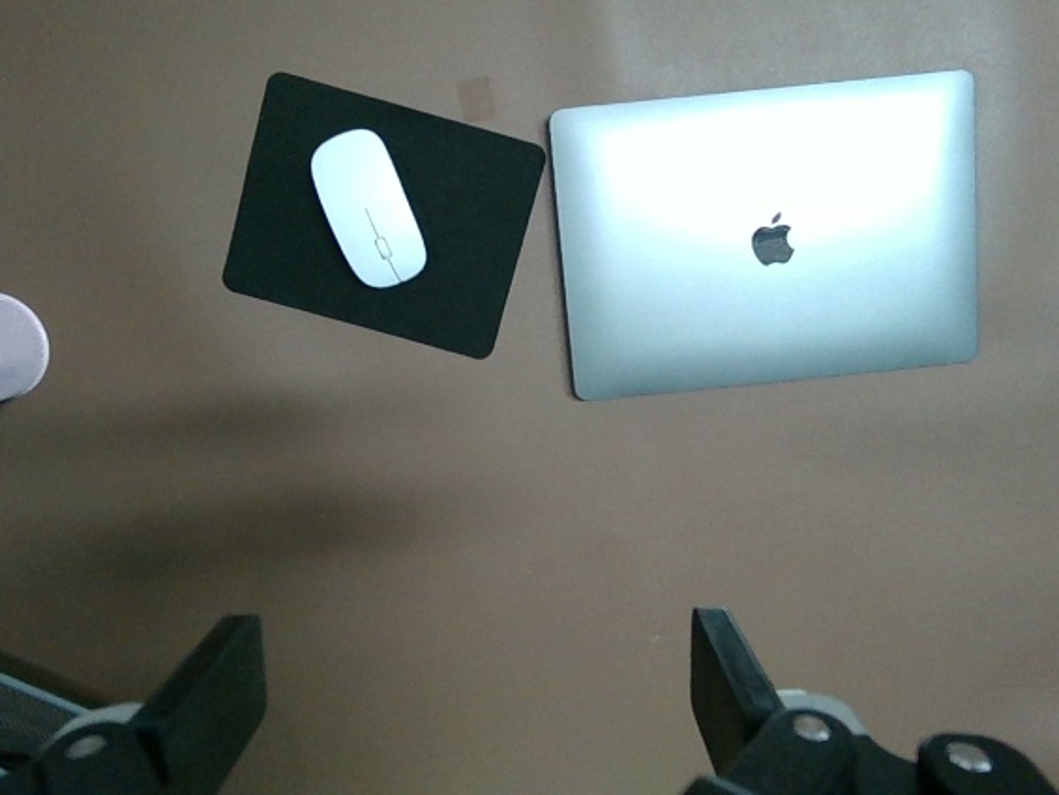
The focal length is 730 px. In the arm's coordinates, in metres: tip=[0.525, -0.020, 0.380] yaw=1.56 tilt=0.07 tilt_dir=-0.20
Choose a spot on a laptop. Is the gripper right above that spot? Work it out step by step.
Laptop: pixel (773, 233)
Spot straight below the gripper: (520, 354)
Offset right in the image ≈ 0.186 m
Offset up in the image ≈ 0.086 m
Image right, in the arm's axes = (cos(yaw), sin(yaw)) = (cos(1.56), sin(1.56)) = (0.011, 1.000)
Image up, in the arm's axes = (-sin(yaw), cos(yaw)) = (-1.000, 0.011)
Move = offset right × image right + offset up × image up = 0.186 × (0.011, 1.000) + 0.086 × (-1.000, 0.011) = (-0.084, 0.187) m
Goal = tip + move = (0.525, -0.020) + (-0.084, 0.187) = (0.441, 0.167) m
Distance to move = √((-0.084)² + 0.187²) = 0.205 m
Lined up (within 0.02 m)? 0.205 ≥ 0.02, so no
